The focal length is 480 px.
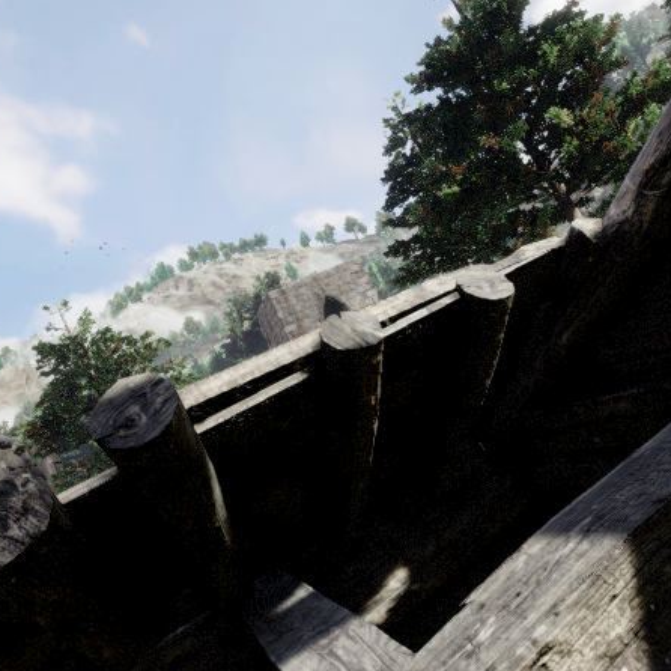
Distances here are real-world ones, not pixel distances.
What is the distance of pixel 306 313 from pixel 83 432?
15.1 metres

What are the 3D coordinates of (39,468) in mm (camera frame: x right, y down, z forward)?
(-9458, 4174, 15747)

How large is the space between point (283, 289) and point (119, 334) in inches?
505

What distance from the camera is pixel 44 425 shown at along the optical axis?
464 inches

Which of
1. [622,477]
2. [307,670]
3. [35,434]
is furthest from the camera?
[35,434]

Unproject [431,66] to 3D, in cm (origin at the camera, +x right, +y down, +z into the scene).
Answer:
(185, -524, 903)

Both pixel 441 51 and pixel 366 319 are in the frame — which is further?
pixel 441 51

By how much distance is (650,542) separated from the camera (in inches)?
65.9

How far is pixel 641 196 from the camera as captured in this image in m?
2.48

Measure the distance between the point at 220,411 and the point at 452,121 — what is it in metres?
9.10

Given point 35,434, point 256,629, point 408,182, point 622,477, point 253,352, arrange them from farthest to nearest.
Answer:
point 253,352 → point 408,182 → point 35,434 → point 256,629 → point 622,477

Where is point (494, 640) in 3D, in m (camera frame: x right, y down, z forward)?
(0.48, 0.92, 1.51)

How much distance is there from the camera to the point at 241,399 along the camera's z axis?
2114 mm

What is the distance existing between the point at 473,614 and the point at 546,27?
10238mm

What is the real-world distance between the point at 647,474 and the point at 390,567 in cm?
240

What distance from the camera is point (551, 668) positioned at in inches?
57.1

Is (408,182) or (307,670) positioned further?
(408,182)

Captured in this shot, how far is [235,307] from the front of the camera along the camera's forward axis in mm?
65088

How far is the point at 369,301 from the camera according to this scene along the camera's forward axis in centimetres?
2771

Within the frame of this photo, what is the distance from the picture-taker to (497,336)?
104 inches

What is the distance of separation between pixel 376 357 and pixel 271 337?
2709cm

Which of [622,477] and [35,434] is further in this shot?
[35,434]

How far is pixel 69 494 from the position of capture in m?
1.79
